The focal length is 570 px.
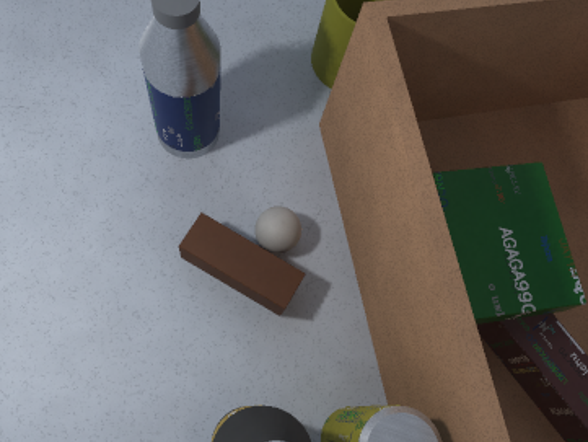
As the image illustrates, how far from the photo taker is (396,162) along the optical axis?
1.210ft

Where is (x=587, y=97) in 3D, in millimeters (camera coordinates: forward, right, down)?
(587, 299, -126)

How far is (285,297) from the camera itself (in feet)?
1.469

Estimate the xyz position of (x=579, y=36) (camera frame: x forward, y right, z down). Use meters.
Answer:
(0.463, 0.228, -0.147)

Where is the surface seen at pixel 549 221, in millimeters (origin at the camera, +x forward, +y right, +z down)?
(451, 202, 0)

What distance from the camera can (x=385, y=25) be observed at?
0.379 meters

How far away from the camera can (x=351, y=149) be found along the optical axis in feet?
1.502

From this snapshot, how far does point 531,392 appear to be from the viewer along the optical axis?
1.558ft

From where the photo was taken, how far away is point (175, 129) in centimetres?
46.2

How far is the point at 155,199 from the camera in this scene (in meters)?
0.498

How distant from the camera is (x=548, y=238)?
1.462 ft

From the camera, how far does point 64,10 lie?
544mm
